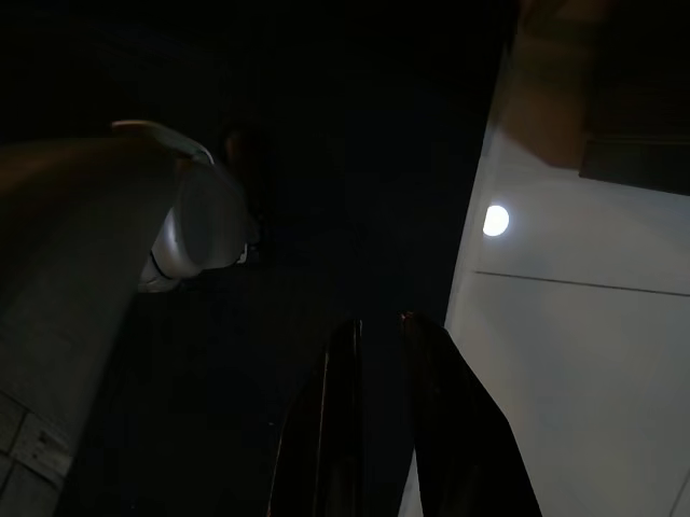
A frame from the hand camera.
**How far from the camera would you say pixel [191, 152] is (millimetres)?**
295 mm

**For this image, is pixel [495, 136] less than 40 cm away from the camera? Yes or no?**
No

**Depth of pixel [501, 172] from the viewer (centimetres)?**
62.8 cm

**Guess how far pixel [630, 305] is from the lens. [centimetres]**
67.3 cm

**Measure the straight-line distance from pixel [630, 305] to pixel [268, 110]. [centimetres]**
61.6 cm

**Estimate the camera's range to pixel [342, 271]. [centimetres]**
65.5 cm

